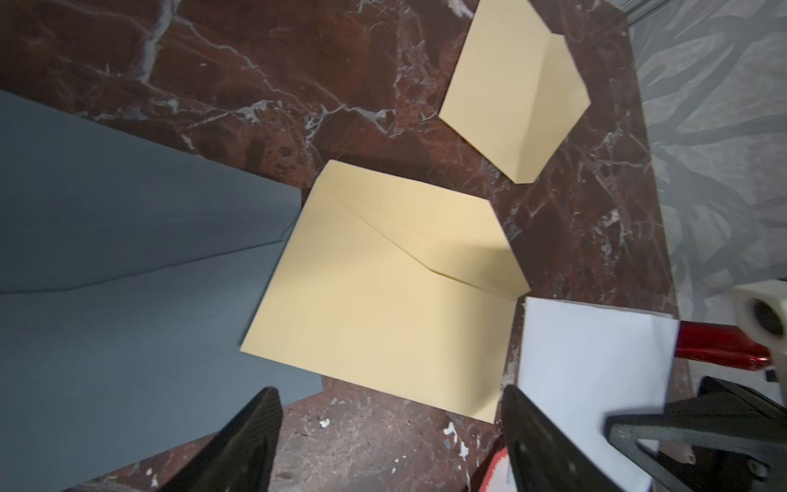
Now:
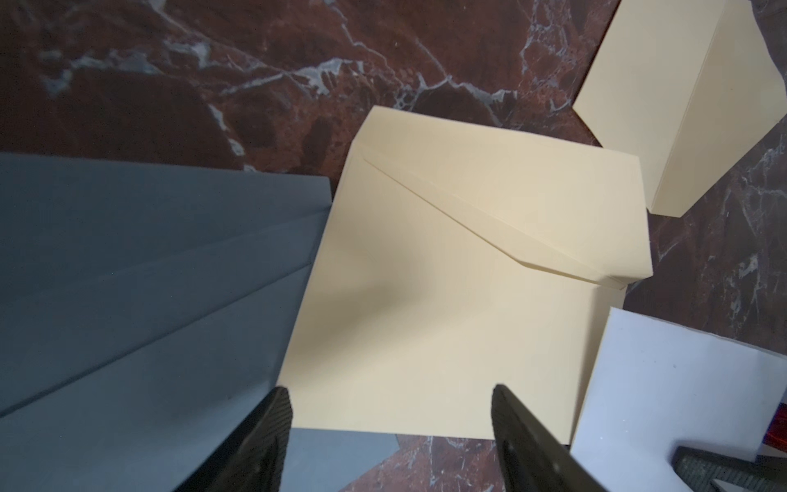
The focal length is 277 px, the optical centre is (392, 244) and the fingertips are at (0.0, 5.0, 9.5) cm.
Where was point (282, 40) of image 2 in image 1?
[225, 92]
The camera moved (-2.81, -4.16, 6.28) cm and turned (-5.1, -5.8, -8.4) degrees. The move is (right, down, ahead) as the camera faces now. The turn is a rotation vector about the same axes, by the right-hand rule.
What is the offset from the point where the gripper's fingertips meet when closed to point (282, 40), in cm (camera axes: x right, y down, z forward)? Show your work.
Same point in image 1: (225, 92)
Lens distortion: small
Corrected for the turn = (225, 92) rotated by (5.1, 5.8, 8.4) degrees = (278, 46)
Disparity in y = 46 - 40 = 6 px, too small to triangulate
Estimated depth ≈ 10.5 cm
Right of the camera ≈ -4.2 cm
Down from the camera ≈ -7.3 cm
Offset = (right, down, depth) - fingertips = (-4.2, -7.3, 10.5) - (0.0, 5.0, 9.5) = (-4.2, -12.3, 1.0) cm
Between the fingers? no
